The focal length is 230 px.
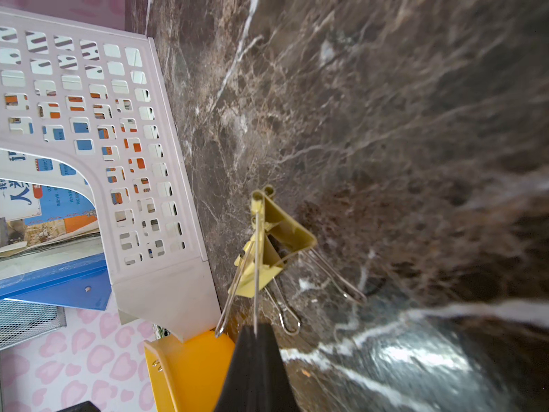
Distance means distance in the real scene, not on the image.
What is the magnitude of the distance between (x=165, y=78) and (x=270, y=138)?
0.20 meters

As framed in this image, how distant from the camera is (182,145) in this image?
0.25 metres

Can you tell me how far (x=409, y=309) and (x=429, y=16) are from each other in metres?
0.09

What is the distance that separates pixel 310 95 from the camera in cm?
10.8

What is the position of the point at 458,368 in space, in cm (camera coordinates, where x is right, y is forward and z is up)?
(6.0, 8.2, -5.0)

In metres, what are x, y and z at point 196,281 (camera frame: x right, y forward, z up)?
(-0.081, 0.229, -0.072)

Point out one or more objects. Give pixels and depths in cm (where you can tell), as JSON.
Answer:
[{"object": "yellow clips", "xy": [257, 274]}, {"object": "organiser", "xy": [139, 142], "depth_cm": 23.0}, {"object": "box", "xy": [188, 364], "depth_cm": 18.4}]

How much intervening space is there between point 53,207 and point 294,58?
32.0cm

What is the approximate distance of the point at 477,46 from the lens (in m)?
0.07

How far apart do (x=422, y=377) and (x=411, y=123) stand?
86mm

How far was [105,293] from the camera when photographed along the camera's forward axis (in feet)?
1.14

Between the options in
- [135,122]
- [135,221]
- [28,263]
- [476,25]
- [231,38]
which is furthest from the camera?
[28,263]

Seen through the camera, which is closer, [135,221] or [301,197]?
[301,197]

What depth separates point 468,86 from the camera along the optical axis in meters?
0.07

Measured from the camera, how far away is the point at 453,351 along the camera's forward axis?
83 mm

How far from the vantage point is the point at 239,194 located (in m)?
0.17

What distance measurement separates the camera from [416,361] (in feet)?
0.30

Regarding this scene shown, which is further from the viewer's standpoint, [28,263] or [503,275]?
[28,263]
